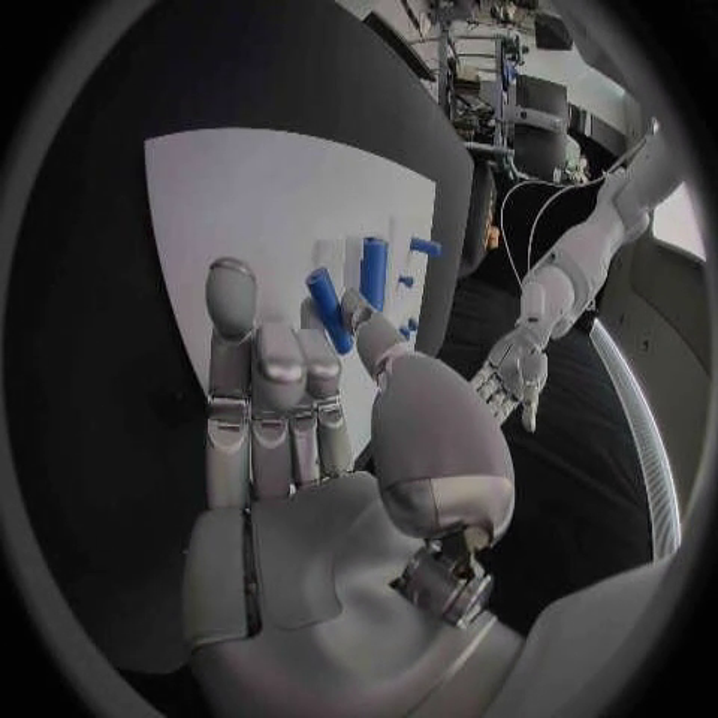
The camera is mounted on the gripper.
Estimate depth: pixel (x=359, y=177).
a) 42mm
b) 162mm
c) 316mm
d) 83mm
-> b
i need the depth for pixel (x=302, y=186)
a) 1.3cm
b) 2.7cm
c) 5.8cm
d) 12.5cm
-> d
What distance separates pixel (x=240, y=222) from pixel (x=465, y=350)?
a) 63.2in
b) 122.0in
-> a
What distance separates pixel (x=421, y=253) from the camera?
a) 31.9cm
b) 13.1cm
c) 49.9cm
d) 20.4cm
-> a
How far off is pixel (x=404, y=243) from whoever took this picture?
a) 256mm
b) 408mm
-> a
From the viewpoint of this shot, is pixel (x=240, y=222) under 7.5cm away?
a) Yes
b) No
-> b
